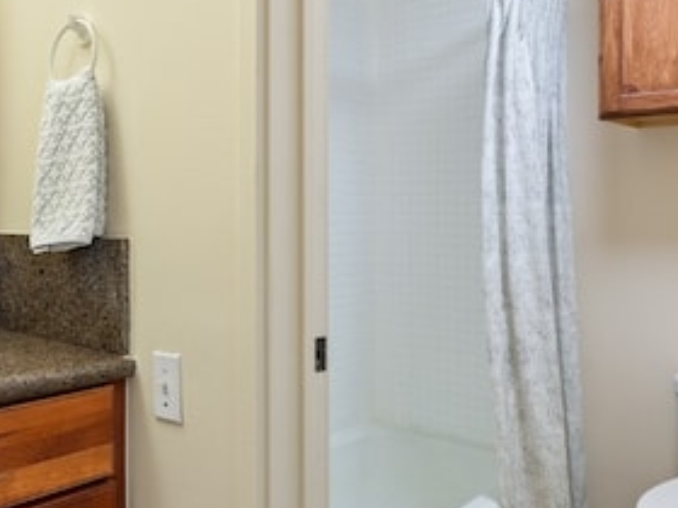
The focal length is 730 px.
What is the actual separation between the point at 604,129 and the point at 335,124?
0.91 meters

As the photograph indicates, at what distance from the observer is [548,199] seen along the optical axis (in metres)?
2.41

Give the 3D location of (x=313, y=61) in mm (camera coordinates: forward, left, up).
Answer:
(1150, 44, 306)

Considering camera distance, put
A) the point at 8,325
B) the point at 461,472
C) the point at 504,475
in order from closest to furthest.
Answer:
the point at 8,325, the point at 504,475, the point at 461,472

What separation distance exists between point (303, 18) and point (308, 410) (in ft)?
2.02

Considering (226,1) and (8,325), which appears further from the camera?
(8,325)

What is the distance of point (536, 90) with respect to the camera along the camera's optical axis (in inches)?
92.8

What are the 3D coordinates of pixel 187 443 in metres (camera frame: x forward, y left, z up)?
(1.23, 0.26, -0.32)

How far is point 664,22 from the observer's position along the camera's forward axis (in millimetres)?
2165

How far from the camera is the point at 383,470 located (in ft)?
9.33

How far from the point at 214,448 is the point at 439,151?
1.84 meters

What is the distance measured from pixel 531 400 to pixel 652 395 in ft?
1.66

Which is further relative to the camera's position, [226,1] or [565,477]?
[565,477]

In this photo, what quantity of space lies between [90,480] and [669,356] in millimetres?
1942

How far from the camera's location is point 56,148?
1291 millimetres

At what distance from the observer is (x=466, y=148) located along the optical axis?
271 centimetres

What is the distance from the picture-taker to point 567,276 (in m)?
2.43

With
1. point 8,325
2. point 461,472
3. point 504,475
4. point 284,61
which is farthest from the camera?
point 461,472

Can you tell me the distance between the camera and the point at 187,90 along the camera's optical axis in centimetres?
118

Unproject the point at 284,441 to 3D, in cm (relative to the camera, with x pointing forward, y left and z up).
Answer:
(115, 9, -29)

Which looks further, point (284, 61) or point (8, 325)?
point (8, 325)

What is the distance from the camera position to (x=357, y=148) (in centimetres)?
282

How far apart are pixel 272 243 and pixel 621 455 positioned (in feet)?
6.37
